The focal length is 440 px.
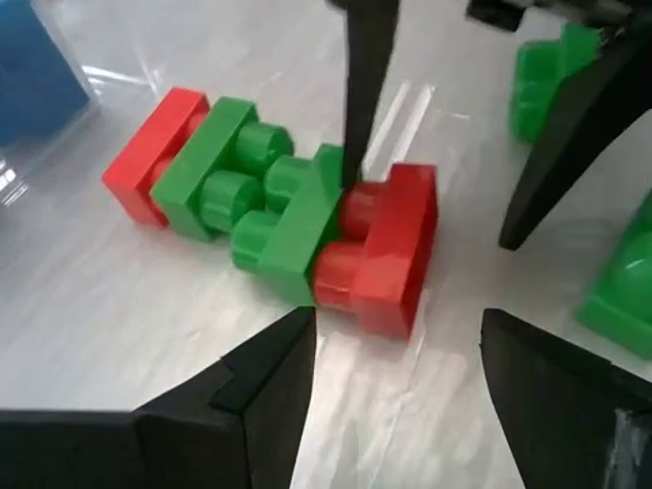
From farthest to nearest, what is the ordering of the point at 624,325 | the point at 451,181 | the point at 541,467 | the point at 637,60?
the point at 451,181, the point at 624,325, the point at 637,60, the point at 541,467

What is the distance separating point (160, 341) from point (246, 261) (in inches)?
1.96

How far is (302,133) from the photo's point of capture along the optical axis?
241 millimetres

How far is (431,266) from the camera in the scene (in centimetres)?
18.9

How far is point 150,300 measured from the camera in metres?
0.197

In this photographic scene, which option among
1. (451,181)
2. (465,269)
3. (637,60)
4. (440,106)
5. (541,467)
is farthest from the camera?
(440,106)

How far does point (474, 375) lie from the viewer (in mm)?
162

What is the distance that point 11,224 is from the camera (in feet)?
0.757

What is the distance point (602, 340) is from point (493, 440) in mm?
58

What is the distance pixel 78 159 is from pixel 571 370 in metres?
0.263

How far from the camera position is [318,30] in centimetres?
29.0

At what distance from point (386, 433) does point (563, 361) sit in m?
0.100

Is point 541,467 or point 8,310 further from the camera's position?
point 8,310

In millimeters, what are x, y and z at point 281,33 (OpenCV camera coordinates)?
(-29, -140, 294)

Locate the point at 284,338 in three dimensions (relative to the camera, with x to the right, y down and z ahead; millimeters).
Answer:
(-8, 18, 83)

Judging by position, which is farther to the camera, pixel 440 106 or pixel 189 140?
pixel 440 106

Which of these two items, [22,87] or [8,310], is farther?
[22,87]

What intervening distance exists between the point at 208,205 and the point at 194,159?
23mm

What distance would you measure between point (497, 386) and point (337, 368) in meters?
0.088

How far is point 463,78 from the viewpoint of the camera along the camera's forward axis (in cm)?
25.0

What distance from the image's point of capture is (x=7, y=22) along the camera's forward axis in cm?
21.9

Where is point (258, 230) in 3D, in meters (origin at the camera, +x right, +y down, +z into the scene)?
(-0.027, -0.006, 0.178)

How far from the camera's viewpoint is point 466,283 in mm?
183
